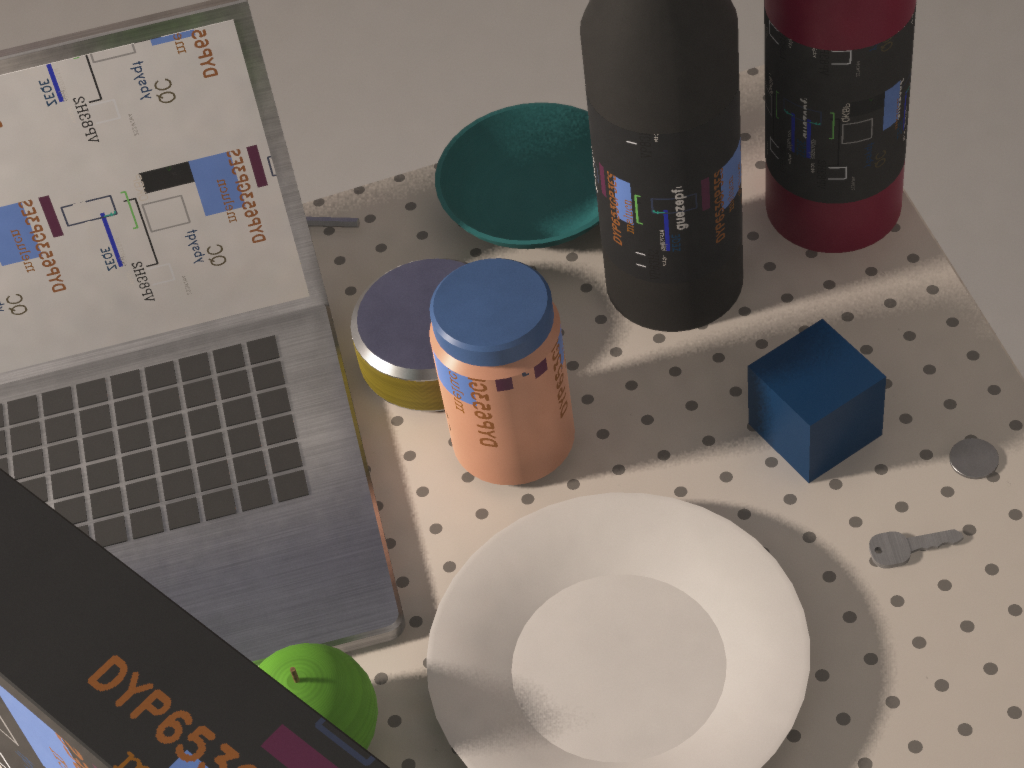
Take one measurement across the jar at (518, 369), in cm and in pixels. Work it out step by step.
Real span ≈ 6.2 cm
Edge pixels: (439, 380), (565, 363)
Span in the image = sqrt((565 - 439)^2 + (380 - 363)^2) = 127 px
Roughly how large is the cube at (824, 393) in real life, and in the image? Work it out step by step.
Real span ≈ 7.0 cm
Edge pixels: (761, 435), (871, 363)
Span in the image = sqrt((871 - 761)^2 + (435 - 363)^2) = 131 px
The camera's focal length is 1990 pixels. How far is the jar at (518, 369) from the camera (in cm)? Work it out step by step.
Depth = focal length * real span / span in the image = 1990 * 6.2 / 127 = 97.1 cm
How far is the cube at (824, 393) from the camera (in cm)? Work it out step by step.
Depth = focal length * real span / span in the image = 1990 * 7.0 / 131 = 106.3 cm
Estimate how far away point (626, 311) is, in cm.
108.4
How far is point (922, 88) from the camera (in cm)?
222.9
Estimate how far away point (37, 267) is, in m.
1.043
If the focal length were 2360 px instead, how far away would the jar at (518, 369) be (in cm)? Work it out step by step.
Depth = focal length * real span / span in the image = 2360 * 6.2 / 127 = 115.2 cm
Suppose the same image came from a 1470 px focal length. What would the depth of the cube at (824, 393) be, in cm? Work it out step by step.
Depth = focal length * real span / span in the image = 1470 * 7.0 / 131 = 78.5 cm
